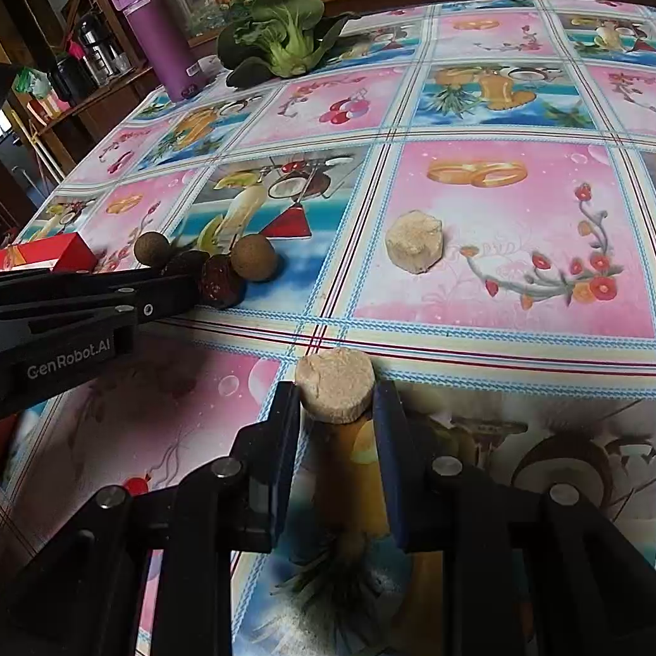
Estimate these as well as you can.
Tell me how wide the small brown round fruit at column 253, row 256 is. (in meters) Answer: 0.022
